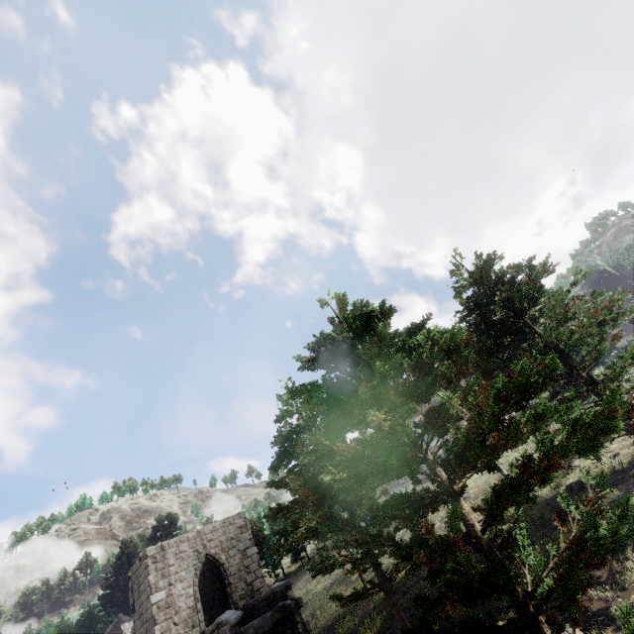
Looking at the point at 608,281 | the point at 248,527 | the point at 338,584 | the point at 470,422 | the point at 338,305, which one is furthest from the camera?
the point at 608,281

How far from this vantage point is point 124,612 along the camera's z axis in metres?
42.2

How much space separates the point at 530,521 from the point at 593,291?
11.3m

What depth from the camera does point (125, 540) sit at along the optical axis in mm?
46594

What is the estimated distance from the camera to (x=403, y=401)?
21.6 ft

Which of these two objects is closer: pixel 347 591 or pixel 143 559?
pixel 143 559

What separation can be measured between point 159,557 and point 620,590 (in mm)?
19641

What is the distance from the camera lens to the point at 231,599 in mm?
17484

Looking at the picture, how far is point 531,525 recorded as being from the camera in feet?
49.9

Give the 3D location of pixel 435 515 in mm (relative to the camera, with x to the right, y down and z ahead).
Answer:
(9073, 15224, 24297)

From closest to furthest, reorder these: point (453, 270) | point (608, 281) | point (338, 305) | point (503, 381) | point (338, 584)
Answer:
point (503, 381), point (338, 305), point (453, 270), point (338, 584), point (608, 281)

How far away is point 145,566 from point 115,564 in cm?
3838

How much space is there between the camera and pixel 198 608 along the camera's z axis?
16438 mm

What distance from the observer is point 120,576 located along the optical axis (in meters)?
43.2

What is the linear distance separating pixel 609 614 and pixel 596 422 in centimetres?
823

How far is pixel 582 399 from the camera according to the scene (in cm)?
1641

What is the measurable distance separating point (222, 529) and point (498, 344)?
1913 centimetres

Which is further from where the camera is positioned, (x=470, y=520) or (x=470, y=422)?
(x=470, y=520)

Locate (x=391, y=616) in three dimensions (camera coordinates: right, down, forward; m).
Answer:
(3.64, 14.57, 15.41)

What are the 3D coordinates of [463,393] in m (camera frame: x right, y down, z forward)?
(2.84, 1.49, 6.16)

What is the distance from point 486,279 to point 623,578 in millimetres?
10616

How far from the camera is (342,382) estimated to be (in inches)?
281

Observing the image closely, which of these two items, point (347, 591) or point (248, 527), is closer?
point (248, 527)
